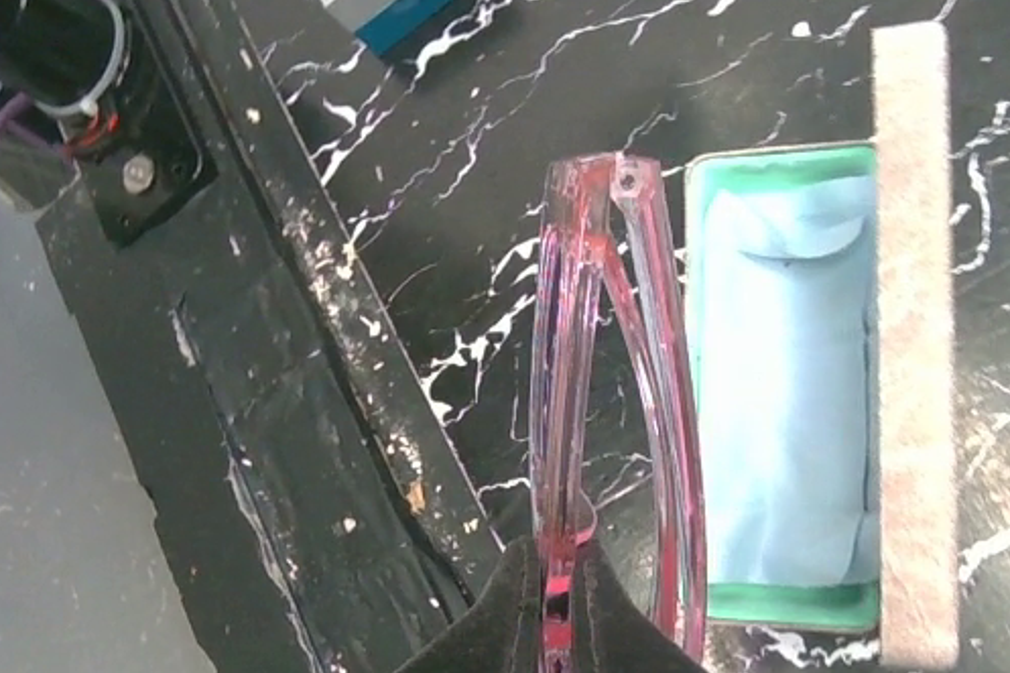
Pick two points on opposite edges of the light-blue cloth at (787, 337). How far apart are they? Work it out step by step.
Physical span ≈ 13.7 cm
Edges: (786, 192), (790, 585)
Apparent span = √((790 − 786)² + (585 − 192)²) = 393 px
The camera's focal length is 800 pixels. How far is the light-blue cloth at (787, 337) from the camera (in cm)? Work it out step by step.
Depth = focal length × physical span / apparent span = 800 × 13.7 / 393 = 27.9 cm
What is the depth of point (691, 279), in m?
0.288
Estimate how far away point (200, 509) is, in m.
0.368
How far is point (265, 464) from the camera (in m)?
0.360
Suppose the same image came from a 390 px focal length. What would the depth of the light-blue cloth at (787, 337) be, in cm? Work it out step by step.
Depth = focal length × physical span / apparent span = 390 × 13.7 / 393 = 13.6 cm
